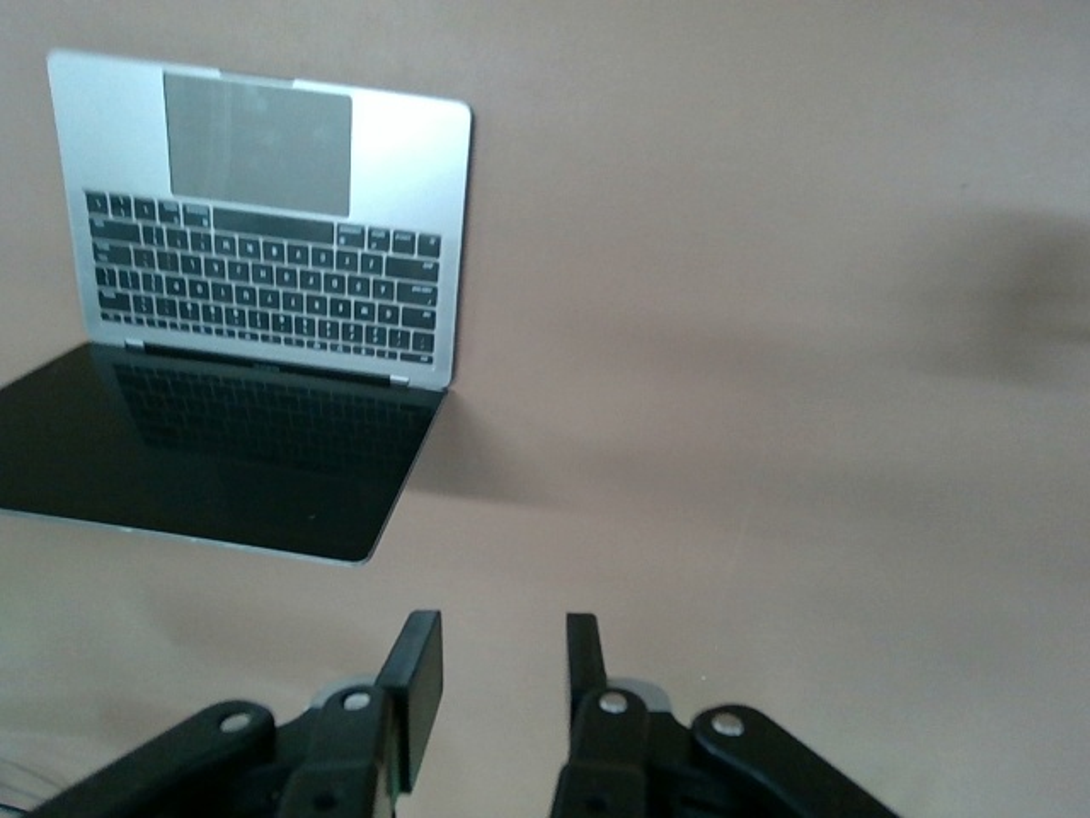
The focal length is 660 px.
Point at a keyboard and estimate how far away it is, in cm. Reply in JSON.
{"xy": [319, 285], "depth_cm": 50.5}
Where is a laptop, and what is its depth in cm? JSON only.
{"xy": [266, 225], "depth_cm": 49.1}
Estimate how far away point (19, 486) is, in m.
0.37
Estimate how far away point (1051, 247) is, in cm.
47.4
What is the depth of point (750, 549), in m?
0.57
